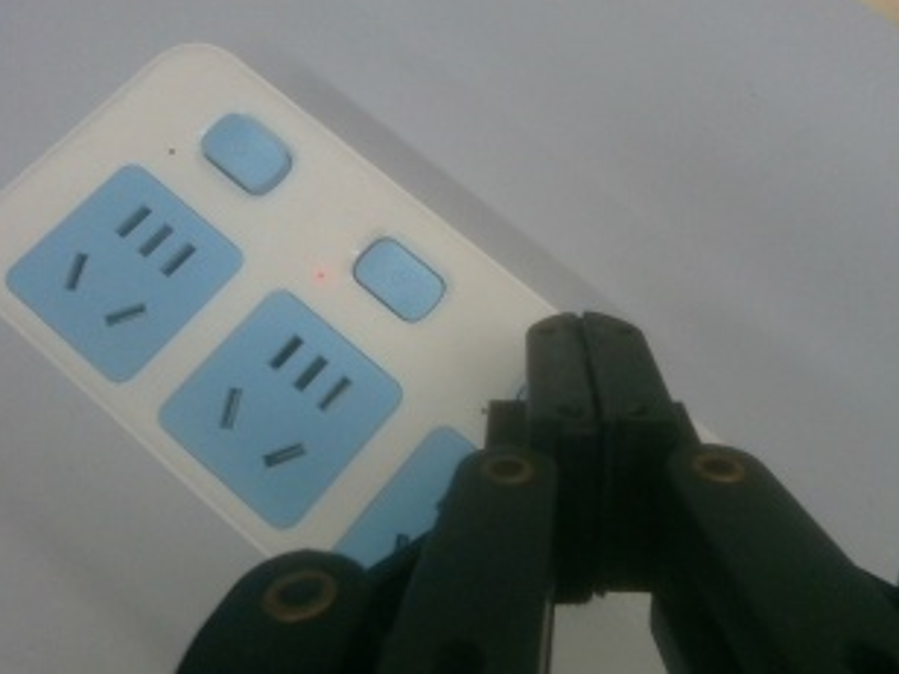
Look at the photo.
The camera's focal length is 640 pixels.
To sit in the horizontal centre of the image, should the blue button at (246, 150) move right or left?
right
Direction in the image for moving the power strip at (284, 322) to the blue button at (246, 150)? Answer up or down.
up
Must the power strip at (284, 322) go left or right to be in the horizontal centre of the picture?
right
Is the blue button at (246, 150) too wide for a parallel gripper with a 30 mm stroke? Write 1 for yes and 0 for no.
0
